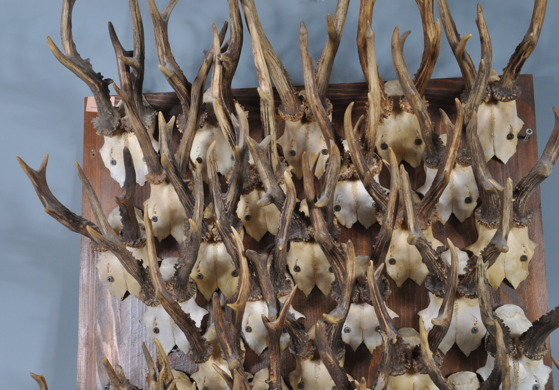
**Question:** Determine whether the antler tine at (172, 305) or the pale cream colored bone at (208, 140) is larger by longest dimension. Answer in a sentence.
**Answer:** Looking at the antler tine at (172, 305) and the pale cream colored bone at (208, 140), the one that is larger in reality is the antler tine.

**Question:** I want to know how far the antler tine at (172, 305) is from the dark brown antler at (416, 103). (Unit: cm) Answer in a sentence.
**Answer:** distance from the antler tine at (172, 305) to the dark brown antler at (416, 103) is roughly 39.8 centimeters

**Question:** How long does the dark brown antler at (416, 103) measure from end to end (cm)? Answer in a sentence.
**Answer:** Based on the photo, the length of the dark brown antler at (416, 103) is estimated at 18.5 centimeters.

